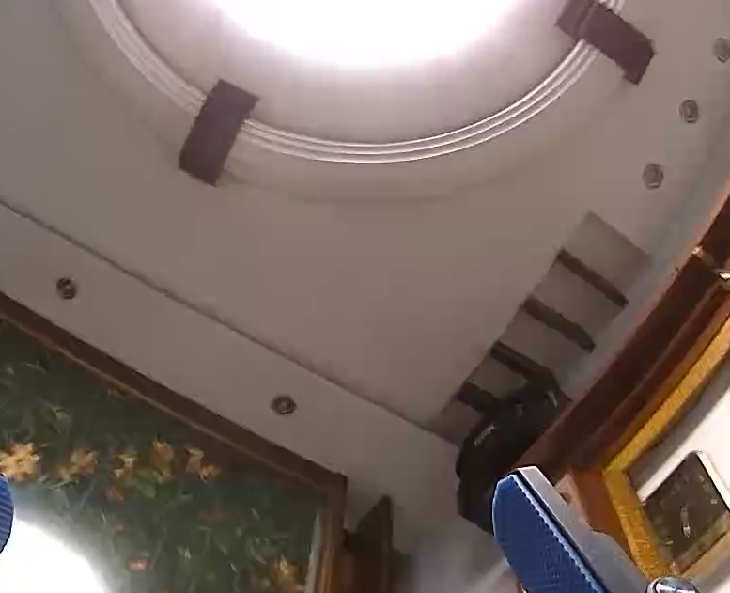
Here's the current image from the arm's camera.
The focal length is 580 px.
Q1. Tell me which of the framed flower panel located at (87, 589) and pixel (469, 398) sits nearer to the lens.
(a) the framed flower panel located at (87, 589)
(b) pixel (469, 398)
A1. a

Q2. Tell me which of pixel (463, 367) and pixel (296, 132) sits nearer to the lens.
(a) pixel (296, 132)
(b) pixel (463, 367)
A2. a

Q3. Tell me which of pixel (219, 139) and pixel (408, 332) sits nearer to the lens.
(a) pixel (219, 139)
(b) pixel (408, 332)
A3. a

Q4. Tell me which of pixel (316, 49) and pixel (535, 368) sits nearer to the lens.
(a) pixel (316, 49)
(b) pixel (535, 368)
A4. a

Q5. Q: distance between the framed flower panel located at (87, 589) and pixel (469, 398)?
(a) 1.77 m
(b) 3.63 m
A5. a

